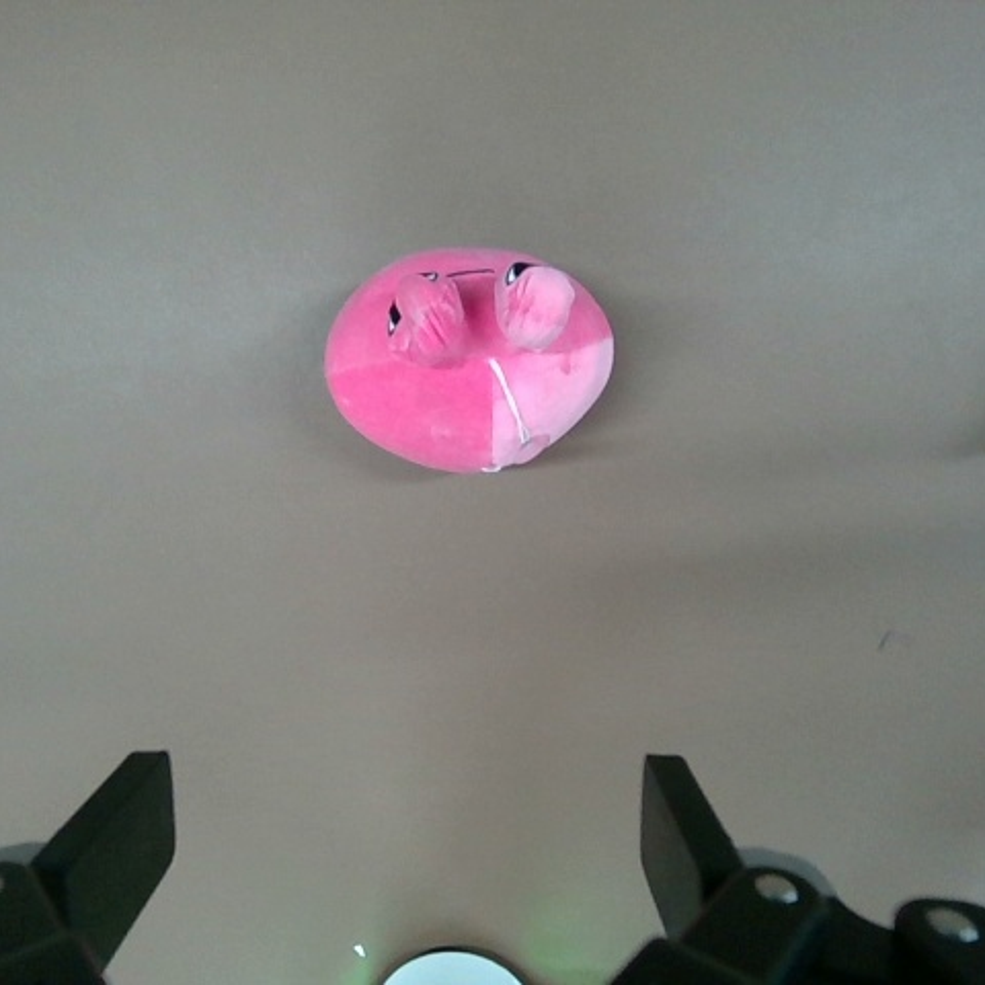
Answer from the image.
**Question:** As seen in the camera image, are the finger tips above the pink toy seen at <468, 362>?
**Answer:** No.

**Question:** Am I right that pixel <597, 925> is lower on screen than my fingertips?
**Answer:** Yes.

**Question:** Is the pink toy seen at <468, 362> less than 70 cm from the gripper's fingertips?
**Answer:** Yes.

